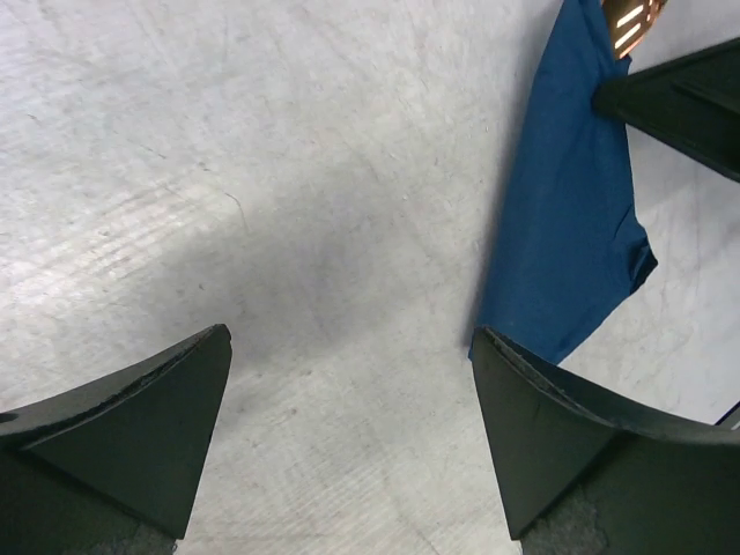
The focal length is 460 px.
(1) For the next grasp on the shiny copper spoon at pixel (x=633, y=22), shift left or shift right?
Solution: right
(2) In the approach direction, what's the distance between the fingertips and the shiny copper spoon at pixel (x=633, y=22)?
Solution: ~0.168 m
